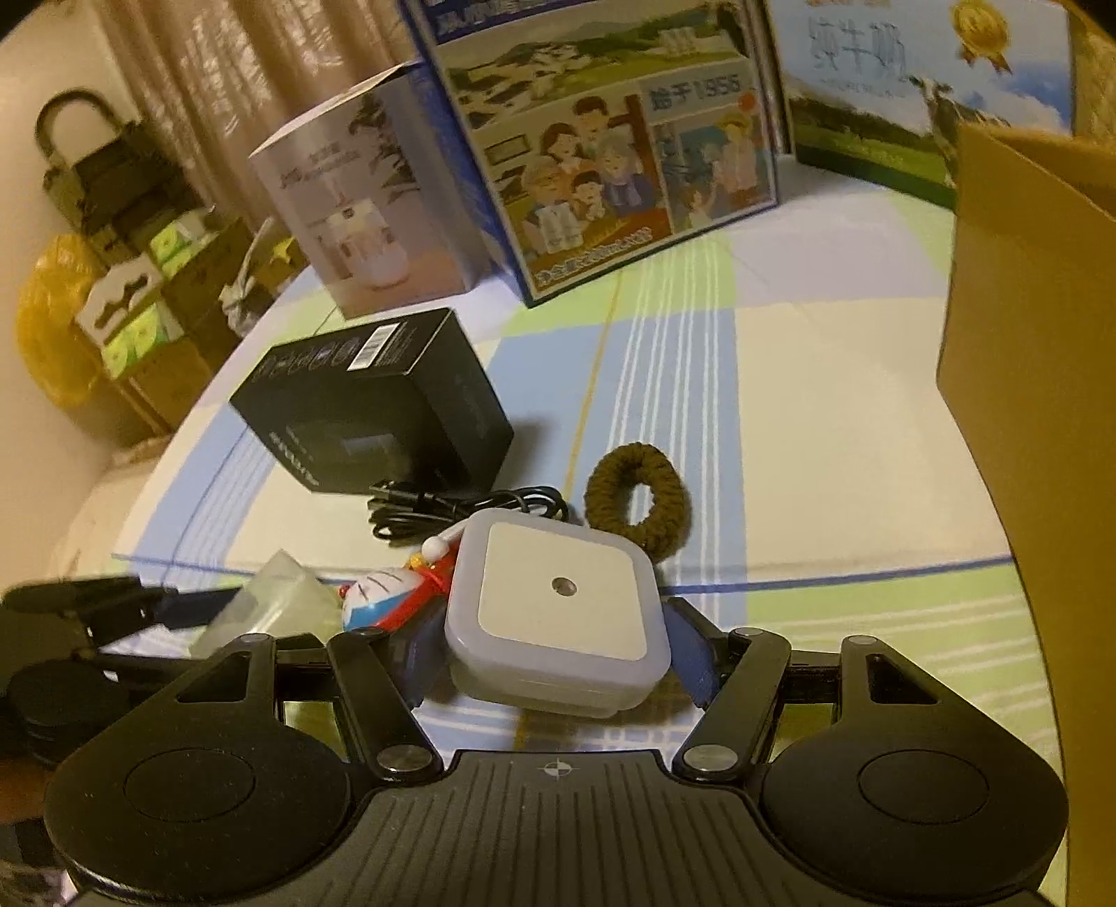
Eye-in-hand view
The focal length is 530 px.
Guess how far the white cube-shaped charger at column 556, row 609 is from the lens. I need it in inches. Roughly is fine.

The camera is 5 in from the white cube-shaped charger at column 556, row 609.

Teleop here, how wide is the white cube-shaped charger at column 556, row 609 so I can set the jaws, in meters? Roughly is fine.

Around 0.05 m across.

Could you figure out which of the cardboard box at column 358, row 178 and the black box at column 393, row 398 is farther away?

The cardboard box is the more distant one.

